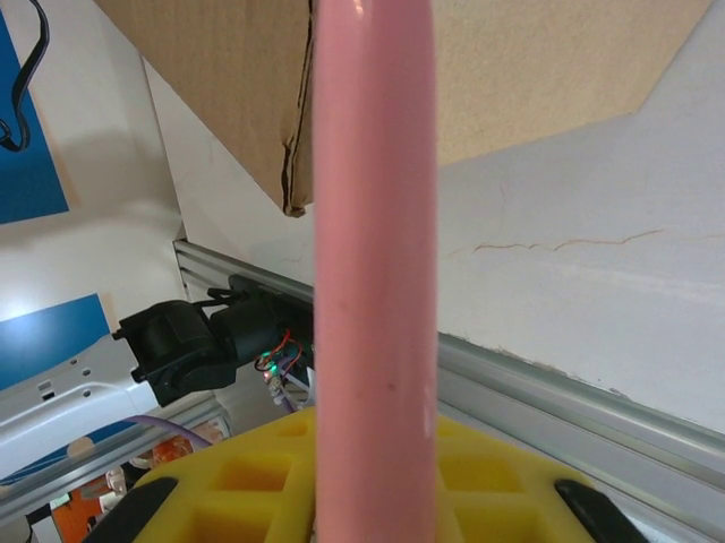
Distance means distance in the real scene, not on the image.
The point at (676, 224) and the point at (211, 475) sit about 0.193 metres from each other.
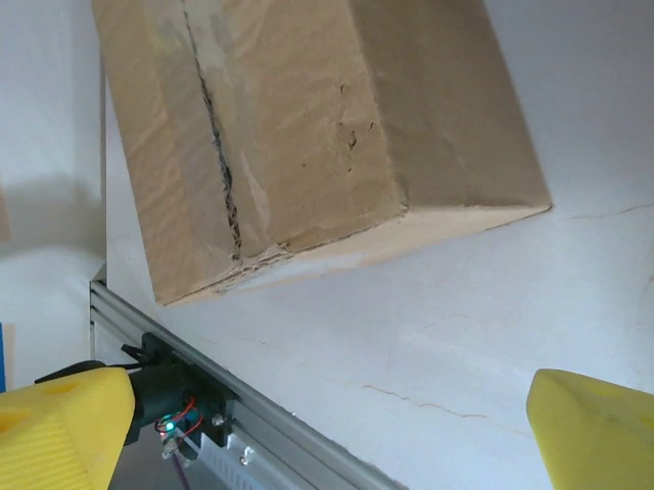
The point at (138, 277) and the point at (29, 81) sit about 0.325 metres from each other.
